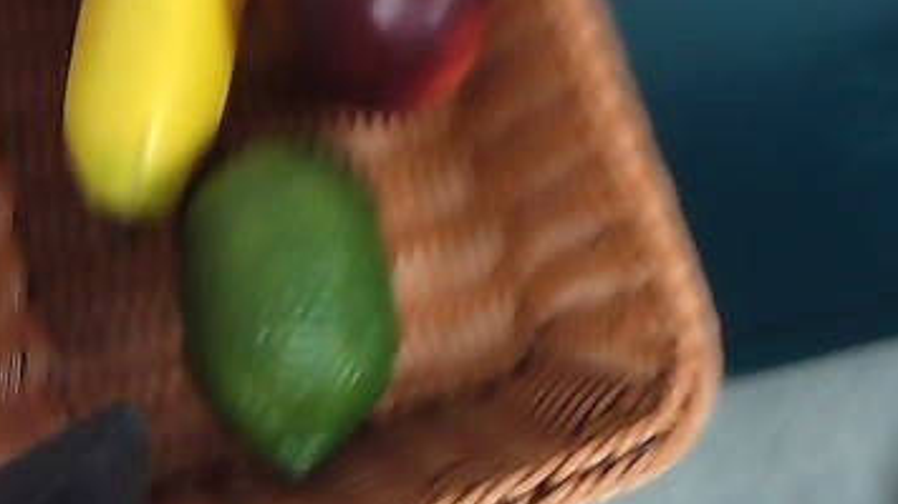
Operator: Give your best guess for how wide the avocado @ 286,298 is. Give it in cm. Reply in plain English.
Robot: The span of the avocado @ 286,298 from edge to edge is 5.2 centimetres.
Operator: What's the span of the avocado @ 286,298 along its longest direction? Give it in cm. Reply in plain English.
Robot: The estimate for the length of the avocado @ 286,298 is 8.5 centimetres.
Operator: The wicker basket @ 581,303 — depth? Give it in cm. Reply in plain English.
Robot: The depth of the wicker basket @ 581,303 is 33.1 centimetres.
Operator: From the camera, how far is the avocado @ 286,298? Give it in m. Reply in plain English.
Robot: Measured from the camera, the avocado @ 286,298 is 0.280 metres away.
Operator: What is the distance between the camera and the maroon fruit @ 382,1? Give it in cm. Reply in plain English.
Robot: The maroon fruit @ 382,1 appears at a camera distance of 30.2 centimetres.
